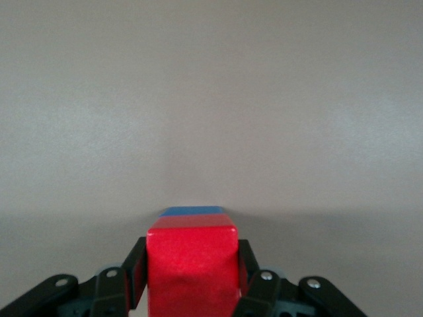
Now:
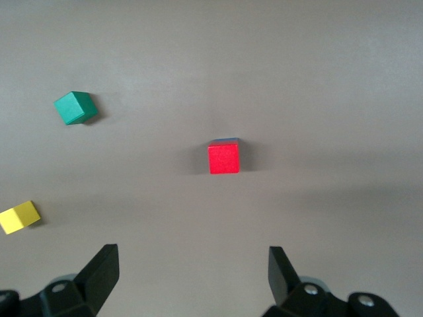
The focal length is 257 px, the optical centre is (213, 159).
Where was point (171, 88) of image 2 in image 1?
[88, 90]
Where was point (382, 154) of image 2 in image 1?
out of view
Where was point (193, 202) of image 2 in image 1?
out of view
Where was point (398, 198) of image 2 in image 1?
out of view
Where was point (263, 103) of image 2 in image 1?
[278, 138]
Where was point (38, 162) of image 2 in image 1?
out of view
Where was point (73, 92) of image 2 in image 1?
out of view
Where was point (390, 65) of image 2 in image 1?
out of view
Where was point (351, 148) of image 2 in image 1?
out of view
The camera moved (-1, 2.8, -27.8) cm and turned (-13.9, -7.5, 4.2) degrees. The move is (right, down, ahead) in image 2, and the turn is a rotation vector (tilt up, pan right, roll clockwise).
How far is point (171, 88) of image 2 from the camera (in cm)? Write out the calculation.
In image 1: (88, 90)
Lens distortion: small
With the camera's turn undone = (88, 90) rotated by (13.9, 7.5, -4.2) degrees = (111, 32)
Shift in x = 111 − 171 = -60 px
Pixels from centre = 111 − 213 = -102 px
Depth = (focal length × move right − pixels from centre × move ahead) / shift = (257 × (-1) − (-102) × (-27.8)) / (-60) = (-257 − 2835.6) / (-60) = -3092.6 / (-60) = 51.5 cm
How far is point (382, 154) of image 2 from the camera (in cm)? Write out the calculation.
In image 1: out of view, so can't triangulate
Depth by eye ≈ 48.6 cm
